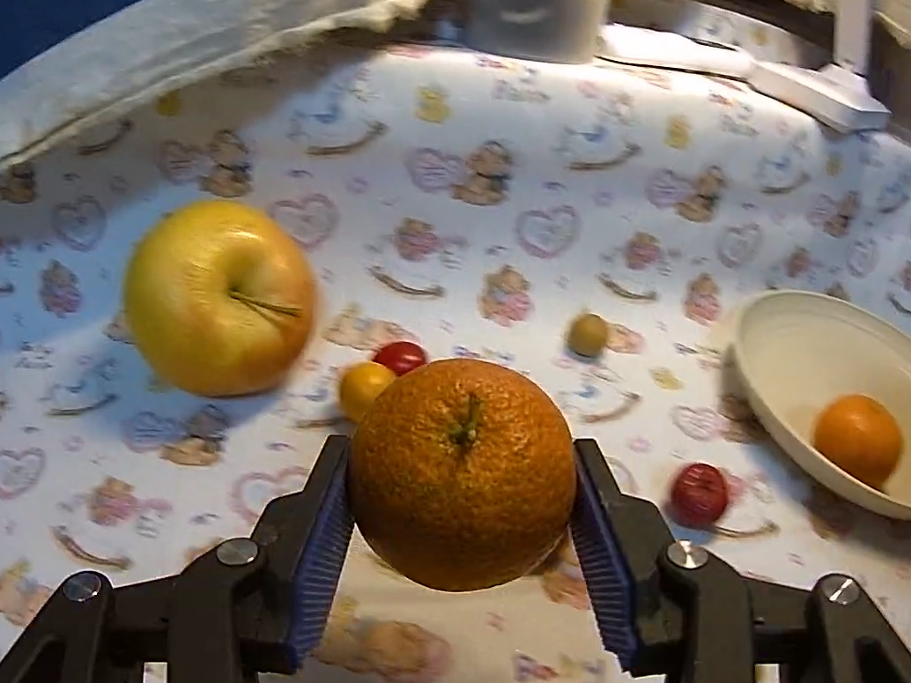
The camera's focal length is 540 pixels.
If the photo were rotated 90 degrees clockwise, which would be further right: the yellow apple or the large orange at [461, 478]? the yellow apple
From the camera's view, to catch the yellow apple before it topples sideways into the large orange at [461, 478], put the support on its right or left side? right
Were this image turned on its side counterclockwise, would the yellow apple be shown below or above the large orange at [461, 478]? below
Which one would be too big for the other's tight-fitting case, the large orange at [461, 478] or the yellow apple? the yellow apple
Would the yellow apple slide through a gap that the large orange at [461, 478] only barely fits through? no
